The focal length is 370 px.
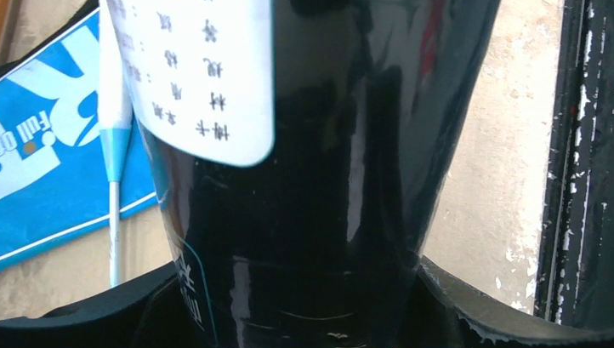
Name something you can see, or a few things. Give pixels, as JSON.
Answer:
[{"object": "tube", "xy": [304, 191]}]

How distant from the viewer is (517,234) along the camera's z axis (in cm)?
24.0

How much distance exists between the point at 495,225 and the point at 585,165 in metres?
0.071

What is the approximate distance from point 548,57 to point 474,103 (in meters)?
0.061

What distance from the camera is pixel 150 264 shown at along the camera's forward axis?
0.312 metres

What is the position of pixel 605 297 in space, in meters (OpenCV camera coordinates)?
(0.189, 0.078, 0.215)

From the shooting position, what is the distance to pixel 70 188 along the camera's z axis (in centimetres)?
32.6

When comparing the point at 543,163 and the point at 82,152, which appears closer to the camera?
the point at 543,163

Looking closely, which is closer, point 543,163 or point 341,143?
point 341,143

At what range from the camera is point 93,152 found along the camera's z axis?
1.085 feet

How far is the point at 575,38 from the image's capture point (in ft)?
0.825

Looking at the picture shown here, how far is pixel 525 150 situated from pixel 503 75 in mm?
58

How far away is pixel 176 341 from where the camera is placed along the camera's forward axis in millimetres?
105

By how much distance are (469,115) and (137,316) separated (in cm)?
25.1

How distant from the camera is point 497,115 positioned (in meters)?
0.258

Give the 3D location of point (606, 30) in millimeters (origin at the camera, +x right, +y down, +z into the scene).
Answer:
(211, -101, 245)

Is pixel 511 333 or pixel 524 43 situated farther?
pixel 524 43

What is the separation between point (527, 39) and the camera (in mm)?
261
